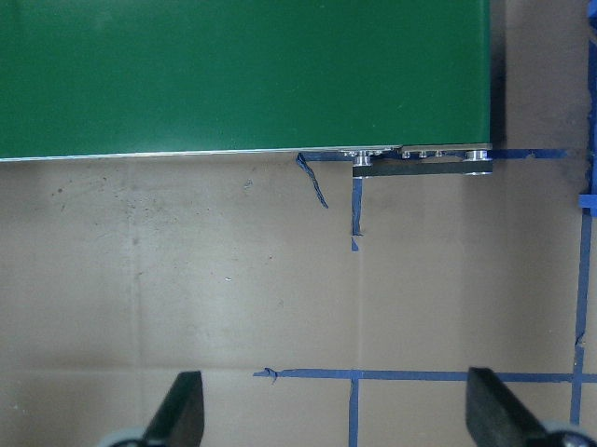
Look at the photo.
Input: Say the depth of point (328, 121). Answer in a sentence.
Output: The distance from the camera to point (328, 121) comes out to 15.4 inches.
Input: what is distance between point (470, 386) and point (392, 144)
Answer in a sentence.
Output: From point (470, 386) to point (392, 144) it is 10.9 inches.
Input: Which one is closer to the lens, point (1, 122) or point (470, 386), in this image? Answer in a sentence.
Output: Point (1, 122) and point (470, 386) differ in depth, and the closer of them is point (470, 386).
